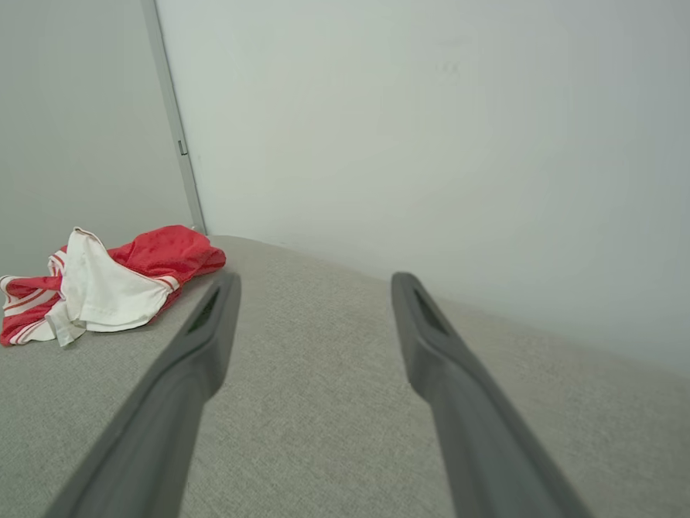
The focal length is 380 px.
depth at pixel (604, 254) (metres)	0.505
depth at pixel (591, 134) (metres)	0.467
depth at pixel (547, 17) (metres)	0.449
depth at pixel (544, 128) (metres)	0.492
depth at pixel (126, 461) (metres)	0.055
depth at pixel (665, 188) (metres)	0.446
